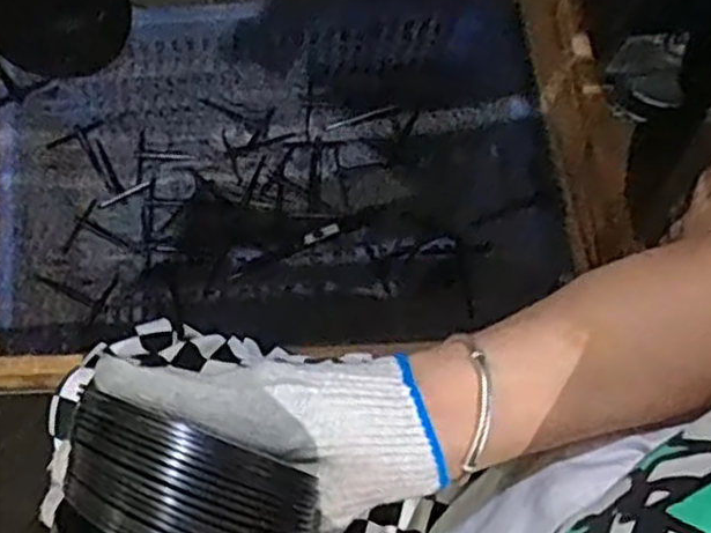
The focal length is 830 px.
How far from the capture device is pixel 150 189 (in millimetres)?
749

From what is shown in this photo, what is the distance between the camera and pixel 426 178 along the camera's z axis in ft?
2.55

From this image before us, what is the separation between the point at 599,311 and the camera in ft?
1.30

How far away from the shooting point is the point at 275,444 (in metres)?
0.34

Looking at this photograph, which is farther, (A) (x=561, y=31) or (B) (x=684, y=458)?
(A) (x=561, y=31)

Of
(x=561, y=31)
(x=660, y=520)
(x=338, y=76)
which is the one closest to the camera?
(x=660, y=520)

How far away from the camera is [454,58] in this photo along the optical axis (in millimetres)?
862

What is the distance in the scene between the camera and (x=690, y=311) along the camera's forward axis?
395mm

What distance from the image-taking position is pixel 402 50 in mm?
877

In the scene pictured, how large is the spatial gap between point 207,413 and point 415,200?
1.503ft

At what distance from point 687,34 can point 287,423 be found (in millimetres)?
866

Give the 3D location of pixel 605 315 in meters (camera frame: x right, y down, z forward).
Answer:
(0.109, 0.022, 0.396)

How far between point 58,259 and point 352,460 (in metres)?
0.46

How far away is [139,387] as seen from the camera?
1.134 feet

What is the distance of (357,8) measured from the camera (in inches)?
34.07

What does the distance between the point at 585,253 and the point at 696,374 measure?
0.34 metres

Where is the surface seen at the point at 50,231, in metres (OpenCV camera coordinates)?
(-0.274, -0.032, 0.718)

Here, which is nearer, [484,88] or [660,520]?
[660,520]

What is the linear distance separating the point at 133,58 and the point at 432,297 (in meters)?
0.37

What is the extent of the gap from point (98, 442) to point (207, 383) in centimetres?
7.4

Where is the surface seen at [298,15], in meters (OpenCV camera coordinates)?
(-0.059, -0.249, 0.844)

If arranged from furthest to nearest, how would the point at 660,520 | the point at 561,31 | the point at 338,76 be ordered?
the point at 338,76
the point at 561,31
the point at 660,520
